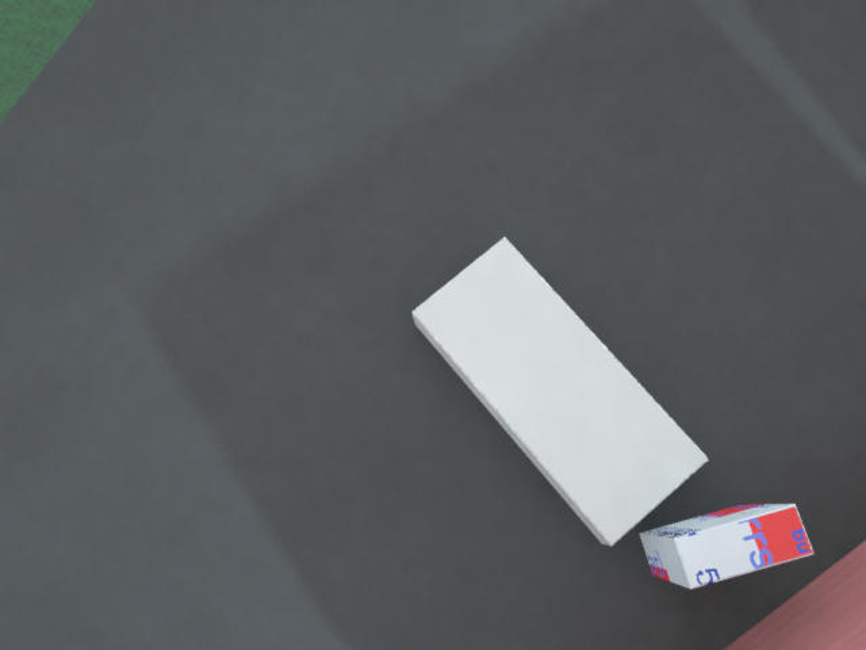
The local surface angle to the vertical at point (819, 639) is 0°.
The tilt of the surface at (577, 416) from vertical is 90°.
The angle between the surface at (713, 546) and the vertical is 90°.
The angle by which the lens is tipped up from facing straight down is 14°.
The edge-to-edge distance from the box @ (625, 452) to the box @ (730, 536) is 0.3 inches.
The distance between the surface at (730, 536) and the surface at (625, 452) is 2.4 inches.
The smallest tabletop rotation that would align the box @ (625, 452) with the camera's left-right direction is 50°.
